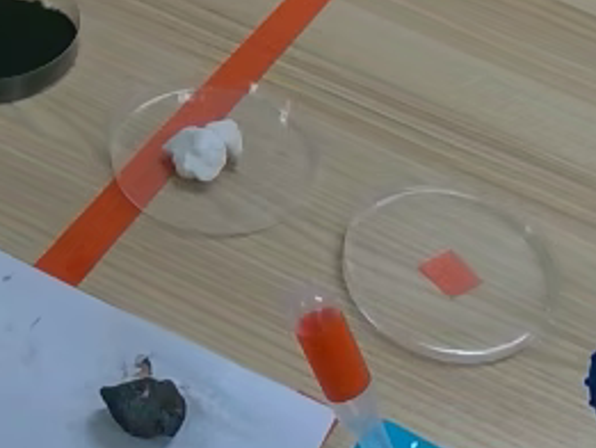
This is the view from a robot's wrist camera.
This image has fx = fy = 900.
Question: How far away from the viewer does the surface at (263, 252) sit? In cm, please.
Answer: 37.3 centimeters

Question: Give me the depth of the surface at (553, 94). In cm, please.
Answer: 46.6 centimeters

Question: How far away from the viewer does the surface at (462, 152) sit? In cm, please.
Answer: 42.8 centimeters

